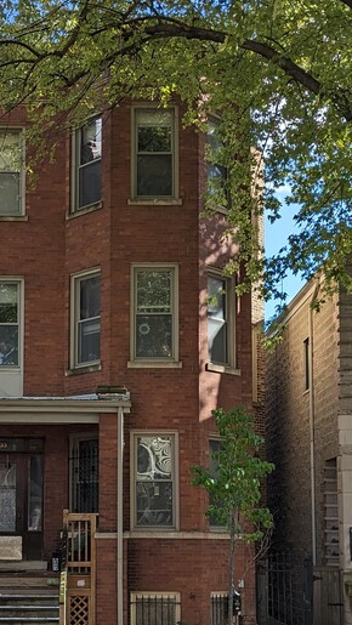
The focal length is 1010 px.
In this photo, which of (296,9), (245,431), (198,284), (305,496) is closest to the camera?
(245,431)

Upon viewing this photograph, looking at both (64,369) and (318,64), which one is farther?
(64,369)

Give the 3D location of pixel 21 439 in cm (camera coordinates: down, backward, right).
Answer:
(272, -2121, -331)

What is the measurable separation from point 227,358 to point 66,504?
4630mm

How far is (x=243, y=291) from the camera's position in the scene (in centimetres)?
2178

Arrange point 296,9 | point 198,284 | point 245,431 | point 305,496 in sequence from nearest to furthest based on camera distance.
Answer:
1. point 245,431
2. point 296,9
3. point 198,284
4. point 305,496

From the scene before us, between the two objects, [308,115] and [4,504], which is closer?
[308,115]

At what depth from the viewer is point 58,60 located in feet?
54.4

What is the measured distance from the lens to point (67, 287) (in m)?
21.8

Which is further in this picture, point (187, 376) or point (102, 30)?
point (187, 376)

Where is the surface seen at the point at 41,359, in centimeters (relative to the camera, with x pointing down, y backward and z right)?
(102, -2151, -288)

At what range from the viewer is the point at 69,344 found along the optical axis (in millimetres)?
21597

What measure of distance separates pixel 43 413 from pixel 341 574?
25.2 feet

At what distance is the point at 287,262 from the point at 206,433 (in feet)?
12.4

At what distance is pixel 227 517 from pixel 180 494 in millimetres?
4731

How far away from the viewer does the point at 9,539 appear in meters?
20.8

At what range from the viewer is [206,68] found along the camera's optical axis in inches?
715

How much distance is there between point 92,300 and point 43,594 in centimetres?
639

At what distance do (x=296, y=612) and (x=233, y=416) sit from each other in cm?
1198

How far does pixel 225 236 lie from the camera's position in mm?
22008

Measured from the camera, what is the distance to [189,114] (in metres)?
20.2

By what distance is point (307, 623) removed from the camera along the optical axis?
73.4 feet

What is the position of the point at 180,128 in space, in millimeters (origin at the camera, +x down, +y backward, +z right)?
(-3848, -21829, 63)
